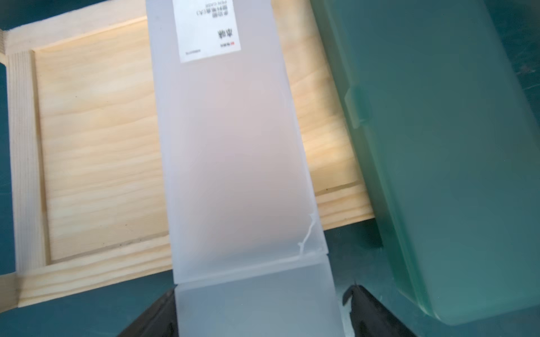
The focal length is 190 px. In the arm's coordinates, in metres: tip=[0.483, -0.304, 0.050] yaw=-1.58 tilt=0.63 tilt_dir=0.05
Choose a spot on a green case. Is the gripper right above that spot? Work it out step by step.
Green case: pixel (443, 124)
Where the gripper would land: (269, 268)
Offset right in the image ≈ 0.091 m
Offset up in the image ≈ 0.075 m
Image right, in the arm's axes = (cos(yaw), sin(yaw)) = (cos(-1.58), sin(-1.58)) = (-0.009, -1.000)
Image up, in the arm's axes = (-sin(yaw), cos(yaw)) = (1.000, -0.009)
Move = offset right · image right + offset up · image up = 0.091 · (-0.009, -1.000) + 0.075 · (1.000, -0.009) = (0.074, -0.092) m
Target = tip + move = (0.483, -0.304) + (0.074, -0.092) = (0.557, -0.396) m
Length of the move = √(0.074² + (-0.092)²) = 0.118 m
Lined up (within 0.02 m)? 0.118 ≥ 0.02, so no
